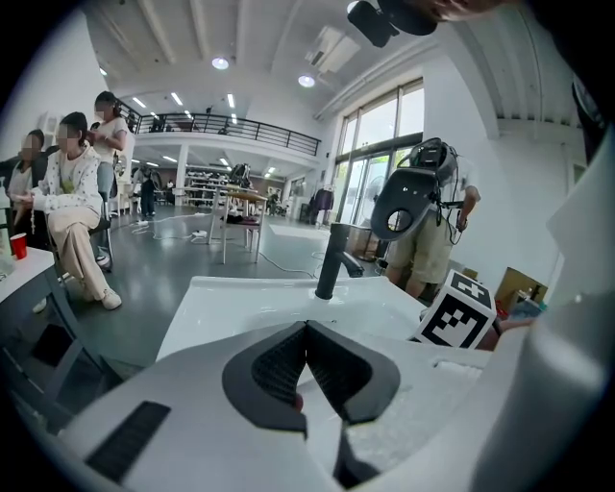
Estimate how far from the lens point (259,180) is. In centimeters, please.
About 543.7 centimeters from the camera.
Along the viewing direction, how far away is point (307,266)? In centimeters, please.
The camera is 167.2 centimeters from point (307,266).
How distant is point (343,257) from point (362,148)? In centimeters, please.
About 425.7 centimeters.
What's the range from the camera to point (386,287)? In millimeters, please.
I'd estimate 446 millimeters.
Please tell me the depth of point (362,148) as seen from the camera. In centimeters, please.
330.0 centimeters, roughly.
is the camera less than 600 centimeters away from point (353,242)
Yes.
